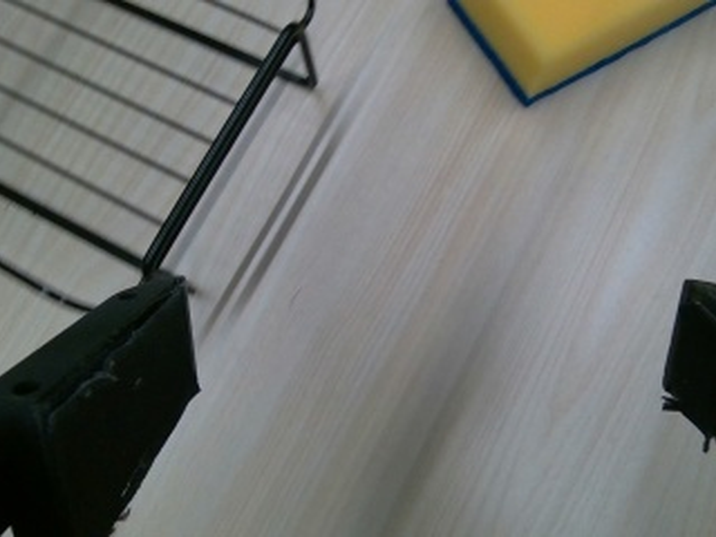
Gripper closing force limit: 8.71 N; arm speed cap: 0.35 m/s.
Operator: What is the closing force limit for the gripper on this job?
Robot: 8.71 N
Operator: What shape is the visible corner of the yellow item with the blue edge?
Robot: An angular, pointed corner
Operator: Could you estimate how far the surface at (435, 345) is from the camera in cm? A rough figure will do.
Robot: 19 centimeters
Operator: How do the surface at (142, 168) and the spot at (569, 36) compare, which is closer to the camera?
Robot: the spot at (569, 36)
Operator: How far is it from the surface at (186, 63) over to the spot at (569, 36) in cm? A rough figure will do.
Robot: 17 centimeters
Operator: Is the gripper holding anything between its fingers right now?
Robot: No, nothing is between them
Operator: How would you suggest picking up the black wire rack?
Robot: Grip it by its thick outer bar
